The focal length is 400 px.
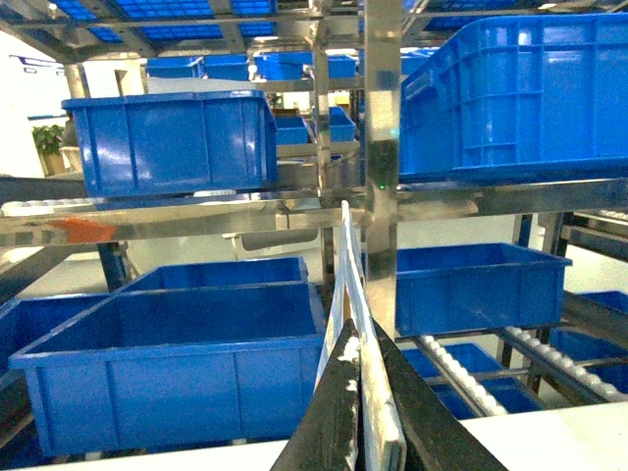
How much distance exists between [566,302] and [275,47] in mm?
1052

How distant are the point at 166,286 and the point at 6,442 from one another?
1.973ft

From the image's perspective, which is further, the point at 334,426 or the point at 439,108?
the point at 439,108

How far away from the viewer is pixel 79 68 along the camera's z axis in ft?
3.340

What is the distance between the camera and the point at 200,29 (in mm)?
902

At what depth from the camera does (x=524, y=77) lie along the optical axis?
434 millimetres

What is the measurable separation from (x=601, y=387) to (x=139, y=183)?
918 millimetres

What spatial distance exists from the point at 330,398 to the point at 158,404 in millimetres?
624

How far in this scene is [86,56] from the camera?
100.8 cm

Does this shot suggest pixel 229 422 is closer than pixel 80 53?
Yes

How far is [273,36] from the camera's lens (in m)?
1.001

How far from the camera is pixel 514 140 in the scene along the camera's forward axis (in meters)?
0.443

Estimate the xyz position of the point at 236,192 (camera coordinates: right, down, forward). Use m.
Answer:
(-0.162, -0.098, 0.742)

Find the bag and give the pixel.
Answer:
(345, 257)

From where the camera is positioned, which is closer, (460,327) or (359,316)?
(359,316)

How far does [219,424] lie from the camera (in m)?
0.613

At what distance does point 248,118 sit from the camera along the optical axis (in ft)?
2.316

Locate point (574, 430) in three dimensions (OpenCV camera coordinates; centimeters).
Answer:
(35.1, 26.1, 55.0)
